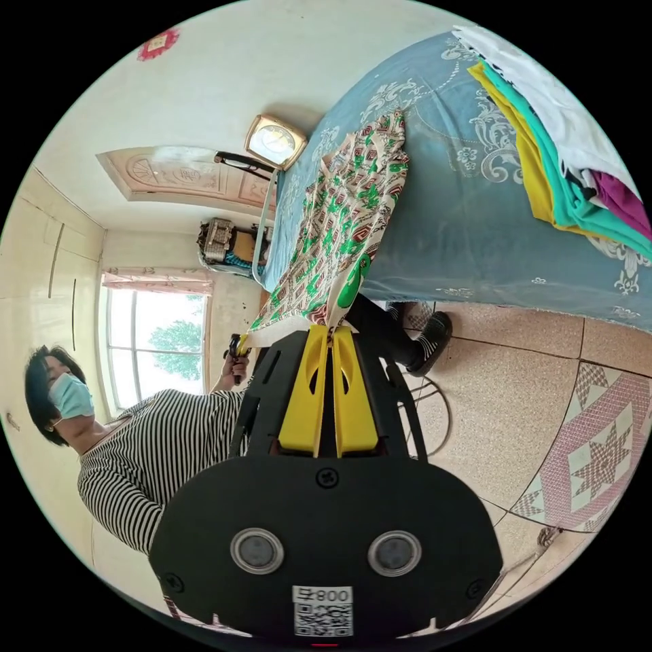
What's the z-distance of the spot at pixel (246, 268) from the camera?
about 2.426 m
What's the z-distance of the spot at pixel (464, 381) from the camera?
about 0.573 m
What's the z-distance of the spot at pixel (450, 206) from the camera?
about 0.193 m
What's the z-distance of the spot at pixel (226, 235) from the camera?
about 2.086 m
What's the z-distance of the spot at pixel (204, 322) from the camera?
about 2.812 m
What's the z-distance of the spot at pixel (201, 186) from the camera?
about 1.388 m
